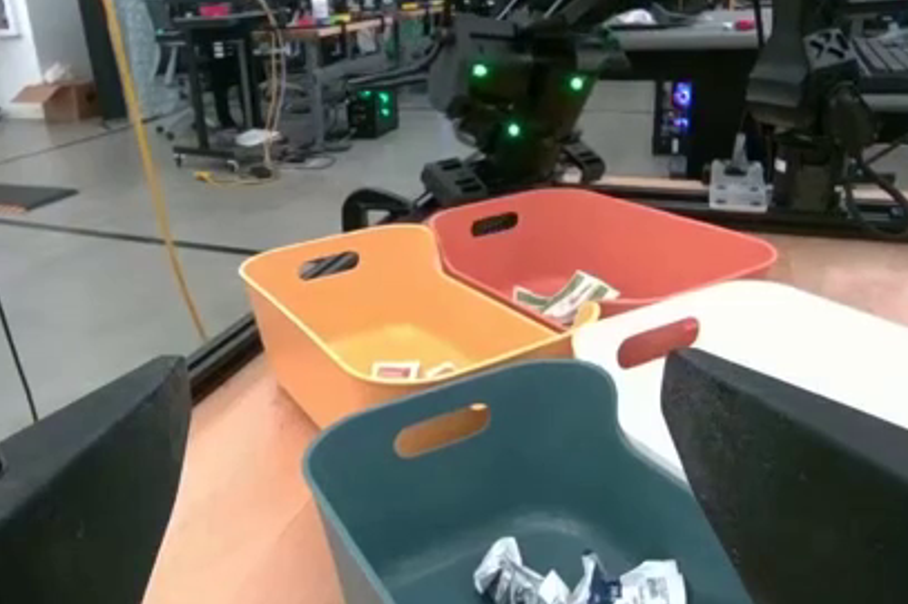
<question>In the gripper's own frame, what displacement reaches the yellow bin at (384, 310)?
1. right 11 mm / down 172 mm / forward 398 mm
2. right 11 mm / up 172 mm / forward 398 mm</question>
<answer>1</answer>
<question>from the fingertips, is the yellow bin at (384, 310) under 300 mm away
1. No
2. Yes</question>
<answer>1</answer>
